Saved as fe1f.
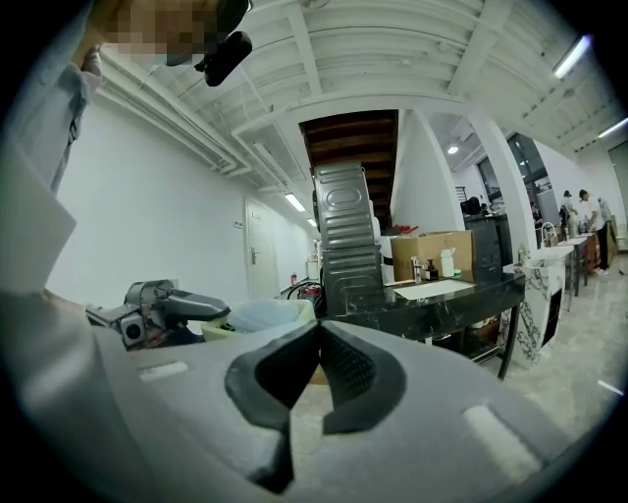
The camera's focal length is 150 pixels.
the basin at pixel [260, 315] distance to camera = 0.16 m.
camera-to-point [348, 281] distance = 1.30 m.
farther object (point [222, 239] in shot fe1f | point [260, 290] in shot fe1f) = Point [260, 290] in shot fe1f.
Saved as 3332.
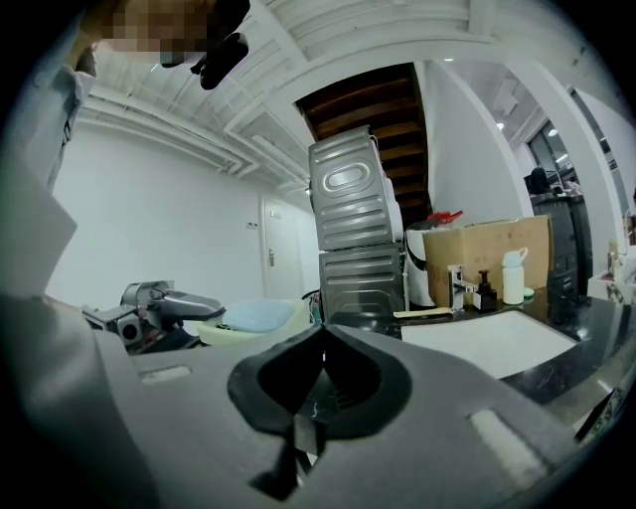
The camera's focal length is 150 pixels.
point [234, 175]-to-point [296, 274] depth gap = 1.17 m.
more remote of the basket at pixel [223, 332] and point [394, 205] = Point [394, 205].
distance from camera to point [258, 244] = 2.42 m.
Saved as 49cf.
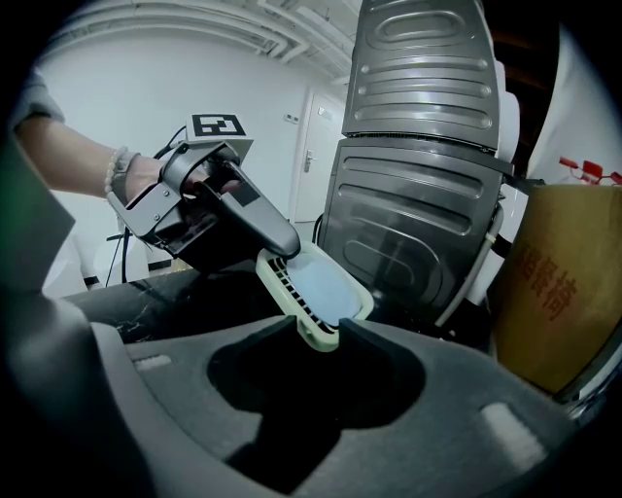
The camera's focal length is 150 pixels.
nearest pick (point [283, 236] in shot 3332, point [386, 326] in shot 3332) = Point [386, 326] in shot 3332.
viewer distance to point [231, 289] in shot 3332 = 1.84 m.
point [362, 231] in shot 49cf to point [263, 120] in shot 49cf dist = 1.90 m.
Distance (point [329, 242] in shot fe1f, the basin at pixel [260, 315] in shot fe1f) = 1.21 m.
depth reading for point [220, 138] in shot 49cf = 0.11 m.
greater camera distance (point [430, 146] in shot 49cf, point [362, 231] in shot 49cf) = Point [362, 231] in shot 49cf.
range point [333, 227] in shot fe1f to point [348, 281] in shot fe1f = 0.51 m.
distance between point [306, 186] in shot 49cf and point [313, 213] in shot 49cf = 0.51 m.
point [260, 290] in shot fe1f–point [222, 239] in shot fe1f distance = 1.27 m.
